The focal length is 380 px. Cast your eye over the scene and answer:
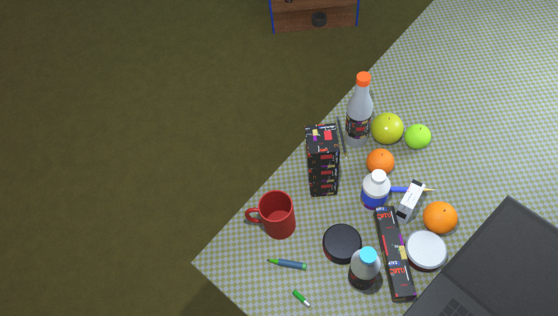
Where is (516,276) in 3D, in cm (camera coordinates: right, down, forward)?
(43.3, 21.5, 68.3)

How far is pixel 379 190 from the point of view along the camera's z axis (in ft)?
2.625

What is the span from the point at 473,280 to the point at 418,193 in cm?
19.7

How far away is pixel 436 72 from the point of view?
1091 millimetres

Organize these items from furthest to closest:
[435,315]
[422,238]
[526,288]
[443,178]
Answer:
[443,178]
[422,238]
[435,315]
[526,288]

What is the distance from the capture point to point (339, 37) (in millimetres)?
2481

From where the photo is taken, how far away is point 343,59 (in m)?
2.371

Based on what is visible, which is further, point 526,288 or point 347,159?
point 347,159

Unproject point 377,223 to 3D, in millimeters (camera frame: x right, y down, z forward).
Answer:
(220, 146, 838)

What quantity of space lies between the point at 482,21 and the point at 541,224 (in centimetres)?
79.5

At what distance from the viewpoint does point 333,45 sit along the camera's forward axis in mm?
2447

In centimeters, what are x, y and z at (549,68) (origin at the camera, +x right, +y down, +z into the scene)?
(76.1, -25.3, 105.7)

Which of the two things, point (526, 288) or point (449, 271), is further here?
point (449, 271)

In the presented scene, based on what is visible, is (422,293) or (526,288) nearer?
(526,288)

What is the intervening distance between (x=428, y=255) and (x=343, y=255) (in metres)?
0.176

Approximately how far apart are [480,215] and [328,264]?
364mm

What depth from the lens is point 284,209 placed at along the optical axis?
895 mm

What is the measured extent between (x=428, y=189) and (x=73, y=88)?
2400 millimetres

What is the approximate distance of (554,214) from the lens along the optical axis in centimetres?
83.6

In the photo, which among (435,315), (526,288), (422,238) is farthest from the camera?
(422,238)

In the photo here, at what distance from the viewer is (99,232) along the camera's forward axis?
190.2 cm

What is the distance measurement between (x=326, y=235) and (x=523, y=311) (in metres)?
0.387

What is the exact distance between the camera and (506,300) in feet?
2.317
